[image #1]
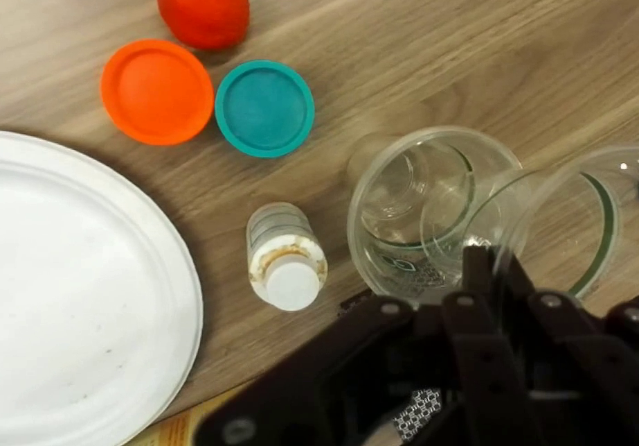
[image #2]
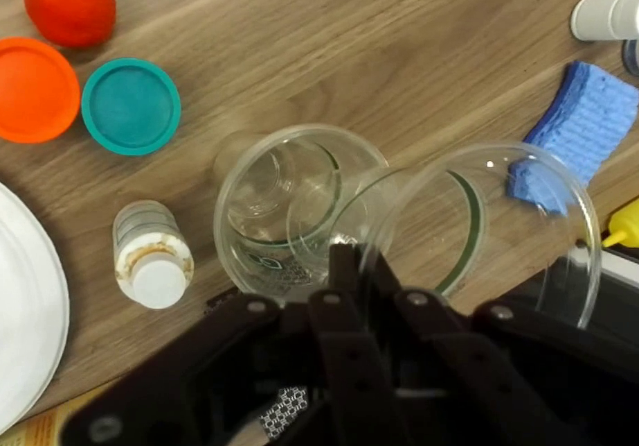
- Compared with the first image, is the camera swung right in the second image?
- yes
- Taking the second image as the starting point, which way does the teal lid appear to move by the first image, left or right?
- right
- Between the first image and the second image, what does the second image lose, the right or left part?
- left
